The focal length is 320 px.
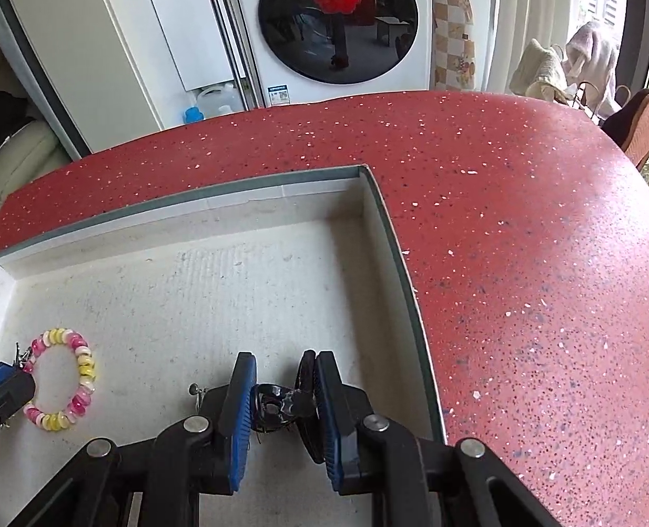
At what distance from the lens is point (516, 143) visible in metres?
0.22

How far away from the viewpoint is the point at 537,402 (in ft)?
0.38

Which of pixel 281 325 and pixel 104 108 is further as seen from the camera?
pixel 104 108

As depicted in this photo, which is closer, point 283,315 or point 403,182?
point 283,315

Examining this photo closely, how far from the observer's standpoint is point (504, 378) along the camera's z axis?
0.13 meters

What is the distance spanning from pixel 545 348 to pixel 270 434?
13.7cm

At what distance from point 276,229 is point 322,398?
11.0 cm

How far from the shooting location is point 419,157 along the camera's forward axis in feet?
0.71

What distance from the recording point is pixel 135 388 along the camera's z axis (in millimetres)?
128

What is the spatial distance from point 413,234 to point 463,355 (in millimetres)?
72

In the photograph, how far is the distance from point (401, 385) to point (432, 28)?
3.952 ft

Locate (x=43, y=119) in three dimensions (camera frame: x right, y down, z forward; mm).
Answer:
(-869, -488, 659)

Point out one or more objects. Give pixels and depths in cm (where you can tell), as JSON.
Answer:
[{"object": "tray", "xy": [389, 218]}, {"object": "pendant", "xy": [273, 409], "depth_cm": 10.8}]

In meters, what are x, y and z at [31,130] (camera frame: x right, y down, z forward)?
(-0.854, -0.427, 0.606)

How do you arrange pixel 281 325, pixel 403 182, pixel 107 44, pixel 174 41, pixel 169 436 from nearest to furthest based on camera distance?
pixel 169 436 < pixel 281 325 < pixel 403 182 < pixel 107 44 < pixel 174 41

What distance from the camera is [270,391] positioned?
4.34 inches

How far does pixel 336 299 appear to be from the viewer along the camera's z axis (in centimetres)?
15.2

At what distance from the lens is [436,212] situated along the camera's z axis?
0.18 metres
